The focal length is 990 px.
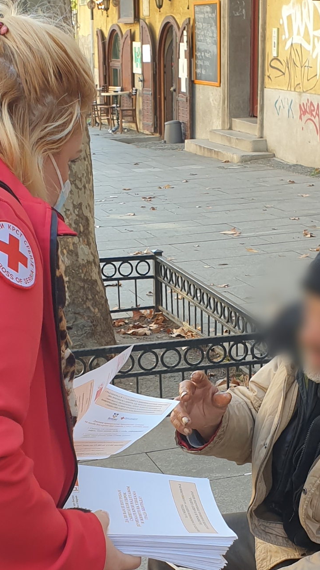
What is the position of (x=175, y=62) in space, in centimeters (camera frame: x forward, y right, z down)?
(2131, 32, -464)

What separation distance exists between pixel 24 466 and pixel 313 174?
46.2 feet

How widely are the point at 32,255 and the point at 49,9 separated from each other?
4444mm

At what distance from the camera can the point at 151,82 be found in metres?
22.1

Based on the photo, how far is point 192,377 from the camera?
263cm

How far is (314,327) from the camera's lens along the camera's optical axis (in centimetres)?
221

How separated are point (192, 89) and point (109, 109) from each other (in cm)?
478

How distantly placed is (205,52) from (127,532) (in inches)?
707

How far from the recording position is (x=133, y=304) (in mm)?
7952

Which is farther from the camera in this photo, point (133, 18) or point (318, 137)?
point (133, 18)

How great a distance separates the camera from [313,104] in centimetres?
1529

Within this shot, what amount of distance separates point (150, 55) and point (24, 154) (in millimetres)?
21108

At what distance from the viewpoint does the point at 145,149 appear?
1980 cm

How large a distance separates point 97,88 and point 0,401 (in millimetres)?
673

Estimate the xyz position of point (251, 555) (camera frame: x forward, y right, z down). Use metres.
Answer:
(2.73, 0.26, 0.76)

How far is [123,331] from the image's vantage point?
690cm

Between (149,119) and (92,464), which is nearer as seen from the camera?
(92,464)

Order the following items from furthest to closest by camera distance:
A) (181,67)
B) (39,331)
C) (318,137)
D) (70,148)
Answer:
(181,67) > (318,137) > (70,148) > (39,331)

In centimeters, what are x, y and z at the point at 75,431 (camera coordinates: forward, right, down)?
(220, -19, 33)

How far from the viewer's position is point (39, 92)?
1.62m

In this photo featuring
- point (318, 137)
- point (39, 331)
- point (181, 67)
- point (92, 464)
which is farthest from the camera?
point (181, 67)

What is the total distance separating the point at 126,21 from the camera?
23.6 metres

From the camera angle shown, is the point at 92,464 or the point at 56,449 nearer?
the point at 56,449
